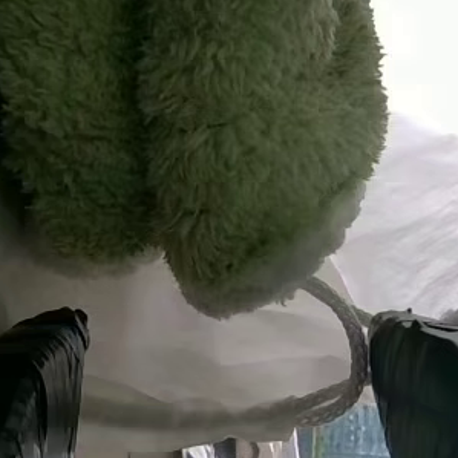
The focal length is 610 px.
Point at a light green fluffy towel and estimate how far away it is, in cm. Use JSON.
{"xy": [187, 57], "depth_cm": 6.9}
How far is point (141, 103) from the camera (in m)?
0.07
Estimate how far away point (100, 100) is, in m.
0.07
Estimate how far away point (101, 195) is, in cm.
8.1
